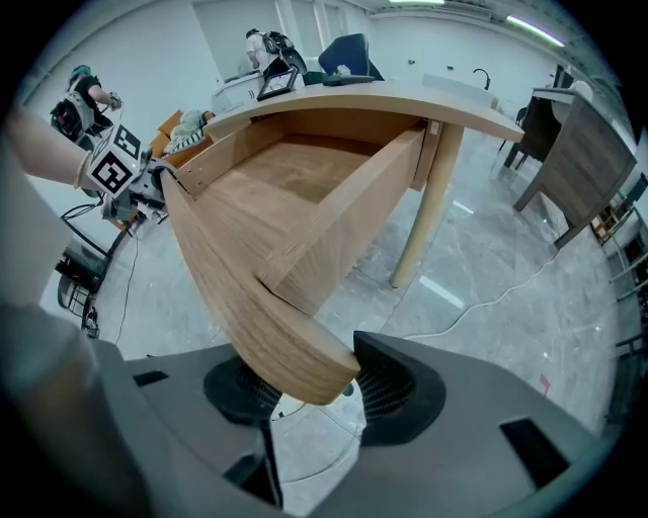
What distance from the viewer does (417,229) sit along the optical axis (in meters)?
0.27

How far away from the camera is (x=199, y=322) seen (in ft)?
1.59

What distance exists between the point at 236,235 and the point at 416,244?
0.33m

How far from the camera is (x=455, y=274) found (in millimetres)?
430

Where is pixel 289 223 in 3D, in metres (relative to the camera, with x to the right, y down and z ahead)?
(-0.040, -0.037, 0.166)

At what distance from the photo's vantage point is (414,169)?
17.1cm

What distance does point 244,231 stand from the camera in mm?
178

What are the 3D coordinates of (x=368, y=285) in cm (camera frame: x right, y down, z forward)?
(13.8, 9.6, 46.7)

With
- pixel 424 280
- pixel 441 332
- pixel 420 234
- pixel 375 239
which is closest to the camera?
pixel 420 234

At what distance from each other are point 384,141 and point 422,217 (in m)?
0.15

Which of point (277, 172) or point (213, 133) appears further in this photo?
point (213, 133)

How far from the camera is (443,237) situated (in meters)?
0.50

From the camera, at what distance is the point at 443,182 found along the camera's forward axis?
0.607ft

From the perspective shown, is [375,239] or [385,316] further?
[375,239]

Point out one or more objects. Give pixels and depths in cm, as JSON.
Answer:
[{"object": "table leg", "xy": [431, 203], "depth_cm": 21.9}]

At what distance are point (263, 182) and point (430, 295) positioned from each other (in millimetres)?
535

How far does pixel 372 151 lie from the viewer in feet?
0.69

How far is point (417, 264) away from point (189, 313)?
3.052ft
